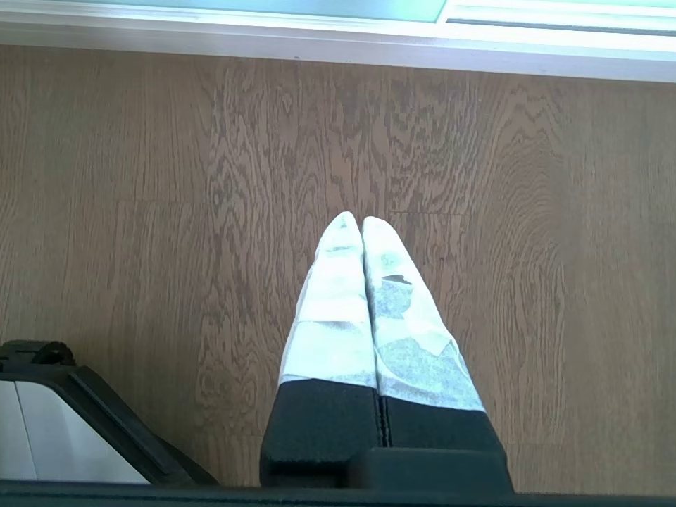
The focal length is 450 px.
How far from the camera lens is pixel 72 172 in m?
0.634

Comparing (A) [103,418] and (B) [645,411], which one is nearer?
(A) [103,418]

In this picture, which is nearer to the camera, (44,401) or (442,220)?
(44,401)

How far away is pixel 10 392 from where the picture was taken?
1.336 ft

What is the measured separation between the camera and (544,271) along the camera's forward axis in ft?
2.205

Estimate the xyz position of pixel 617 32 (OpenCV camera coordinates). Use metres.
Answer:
(0.386, -0.307, 0.642)

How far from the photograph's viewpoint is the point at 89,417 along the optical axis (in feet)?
1.366

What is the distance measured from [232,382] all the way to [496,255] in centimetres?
41.8

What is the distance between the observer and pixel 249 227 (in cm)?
64.7

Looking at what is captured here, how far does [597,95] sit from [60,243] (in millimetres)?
824

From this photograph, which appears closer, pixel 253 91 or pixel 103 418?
pixel 103 418

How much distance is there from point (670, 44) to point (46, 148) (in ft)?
2.954

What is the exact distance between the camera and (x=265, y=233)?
2.125 ft

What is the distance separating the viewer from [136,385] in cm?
61.5

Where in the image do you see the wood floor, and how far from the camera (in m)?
[74, 211], 0.629 m

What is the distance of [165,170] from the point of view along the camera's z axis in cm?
64.5

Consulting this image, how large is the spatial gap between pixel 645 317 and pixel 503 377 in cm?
23.4

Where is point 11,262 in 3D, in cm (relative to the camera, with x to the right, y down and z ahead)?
(-46.3, 1.2, 61.5)
